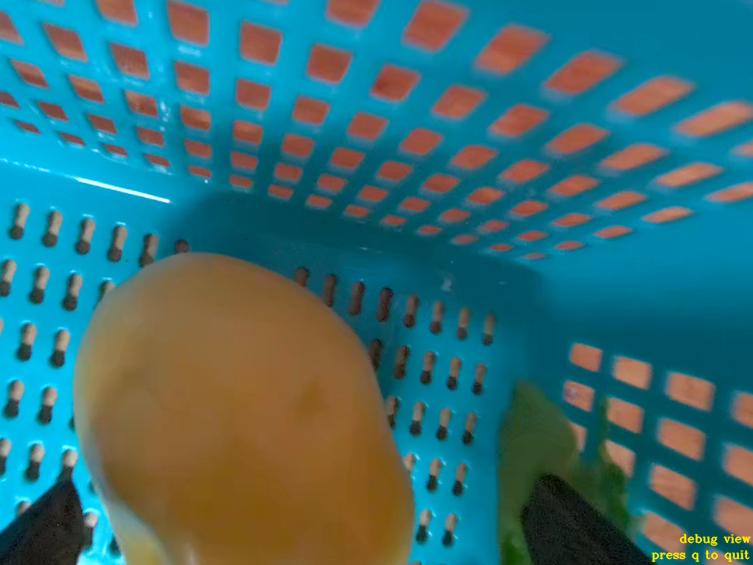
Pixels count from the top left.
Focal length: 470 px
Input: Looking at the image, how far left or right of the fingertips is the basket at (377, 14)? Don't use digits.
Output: Right: one centimetre
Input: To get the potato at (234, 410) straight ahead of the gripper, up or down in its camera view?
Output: Up
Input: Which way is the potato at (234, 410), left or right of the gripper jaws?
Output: Left
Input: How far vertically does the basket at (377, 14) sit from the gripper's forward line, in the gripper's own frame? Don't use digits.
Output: Up: eight centimetres
